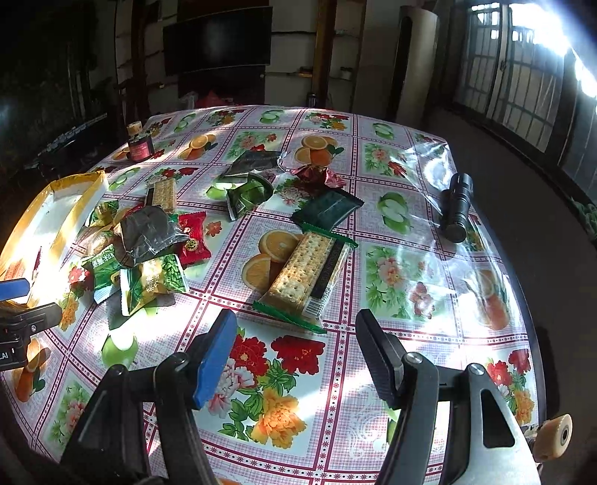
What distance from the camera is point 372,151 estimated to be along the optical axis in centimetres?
35.9

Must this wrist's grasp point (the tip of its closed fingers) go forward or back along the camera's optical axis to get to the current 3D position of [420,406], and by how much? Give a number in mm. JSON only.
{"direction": "back", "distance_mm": 81}

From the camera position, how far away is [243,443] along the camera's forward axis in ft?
0.359

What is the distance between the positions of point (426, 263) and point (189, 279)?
0.250 metres

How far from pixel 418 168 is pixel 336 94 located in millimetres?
1945

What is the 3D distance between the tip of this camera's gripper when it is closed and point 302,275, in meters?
0.062

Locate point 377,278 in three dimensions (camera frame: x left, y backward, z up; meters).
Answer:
(-0.079, -0.213, -0.025)

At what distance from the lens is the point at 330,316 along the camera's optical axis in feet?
0.607

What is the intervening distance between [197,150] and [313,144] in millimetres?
227

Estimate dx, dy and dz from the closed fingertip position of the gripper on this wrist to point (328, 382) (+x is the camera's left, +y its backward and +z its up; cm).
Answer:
(-2.2, -1.6, -5.8)

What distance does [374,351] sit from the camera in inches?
3.32

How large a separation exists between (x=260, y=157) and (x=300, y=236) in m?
0.161

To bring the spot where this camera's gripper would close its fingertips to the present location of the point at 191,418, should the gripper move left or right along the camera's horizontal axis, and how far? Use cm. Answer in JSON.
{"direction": "left", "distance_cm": 3.1}

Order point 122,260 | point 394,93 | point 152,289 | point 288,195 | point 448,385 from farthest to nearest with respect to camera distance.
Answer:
point 394,93 → point 288,195 → point 122,260 → point 152,289 → point 448,385

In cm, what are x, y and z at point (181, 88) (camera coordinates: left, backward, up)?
(128.6, -185.8, 183.9)

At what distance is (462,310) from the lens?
18.7 cm

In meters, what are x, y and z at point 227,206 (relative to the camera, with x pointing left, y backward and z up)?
(0.081, -0.261, 0.055)

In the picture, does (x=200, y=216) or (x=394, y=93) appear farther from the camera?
(x=394, y=93)

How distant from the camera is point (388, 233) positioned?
0.854ft

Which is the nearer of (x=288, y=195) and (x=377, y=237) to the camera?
(x=377, y=237)

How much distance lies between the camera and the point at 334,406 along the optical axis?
0.436 feet

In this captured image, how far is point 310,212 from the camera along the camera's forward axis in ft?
0.869

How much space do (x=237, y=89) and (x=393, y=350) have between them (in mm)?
2580

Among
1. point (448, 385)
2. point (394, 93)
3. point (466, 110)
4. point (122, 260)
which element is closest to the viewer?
point (448, 385)

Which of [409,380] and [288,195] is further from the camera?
[288,195]

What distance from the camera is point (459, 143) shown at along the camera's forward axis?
1133 mm

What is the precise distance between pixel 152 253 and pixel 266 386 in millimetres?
158
